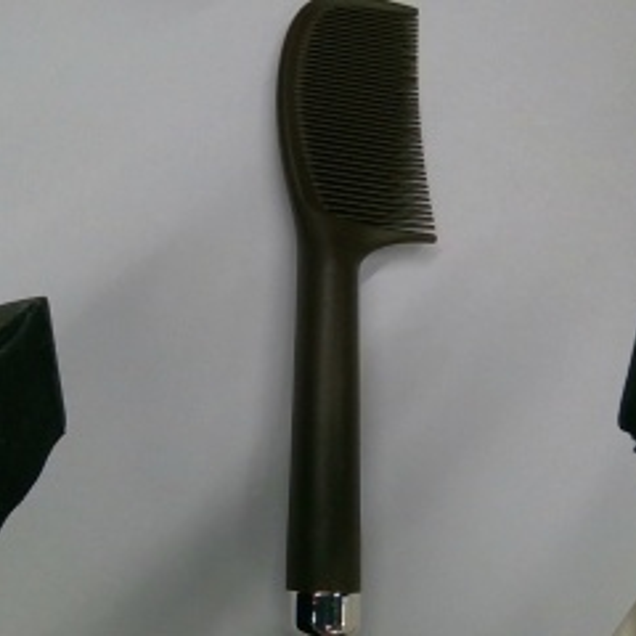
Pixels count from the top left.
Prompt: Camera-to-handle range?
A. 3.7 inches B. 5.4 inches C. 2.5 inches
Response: B

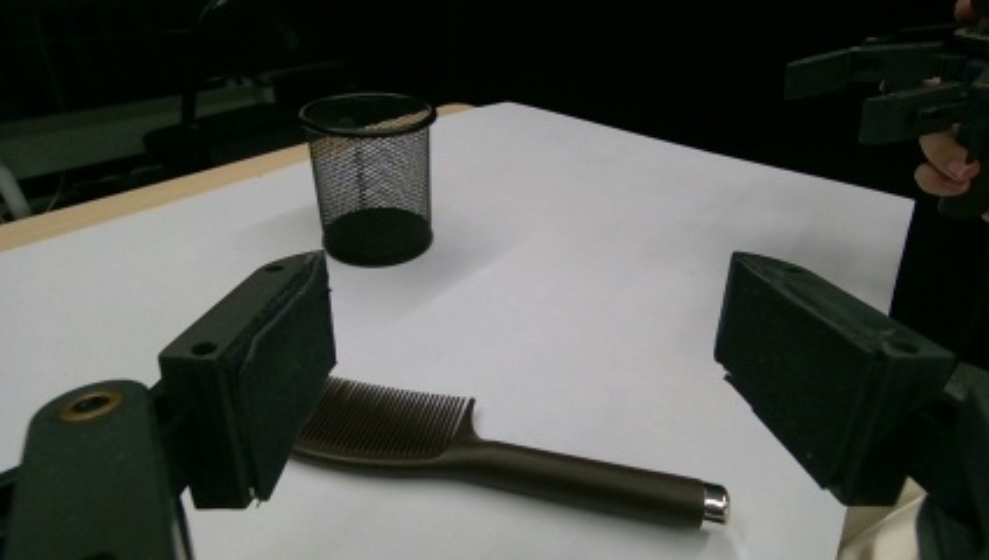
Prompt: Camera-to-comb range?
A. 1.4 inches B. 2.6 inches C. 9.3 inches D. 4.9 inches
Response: C

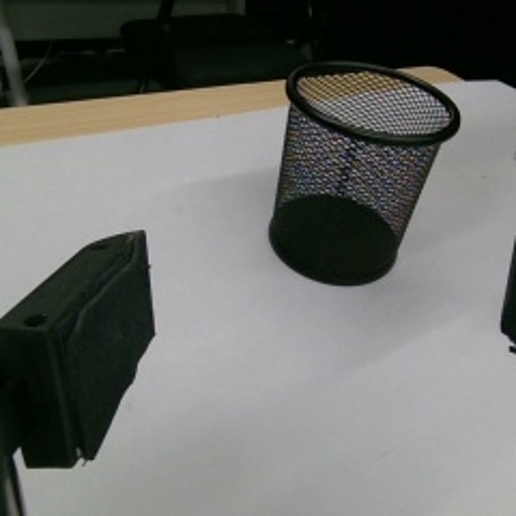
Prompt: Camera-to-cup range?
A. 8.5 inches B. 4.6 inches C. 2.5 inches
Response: A

